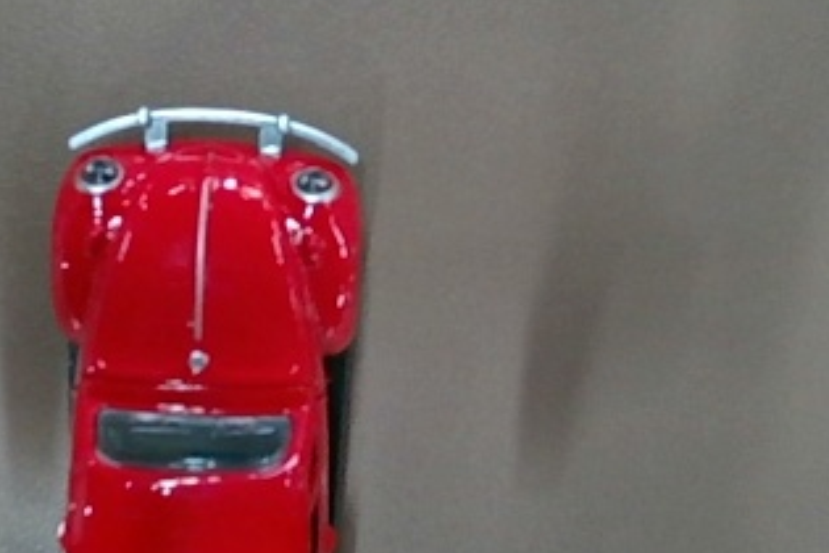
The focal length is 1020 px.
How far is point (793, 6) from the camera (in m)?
0.161
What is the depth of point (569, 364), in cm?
17.3
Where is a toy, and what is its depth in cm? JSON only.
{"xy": [209, 254], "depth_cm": 14.1}
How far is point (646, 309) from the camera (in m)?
0.171
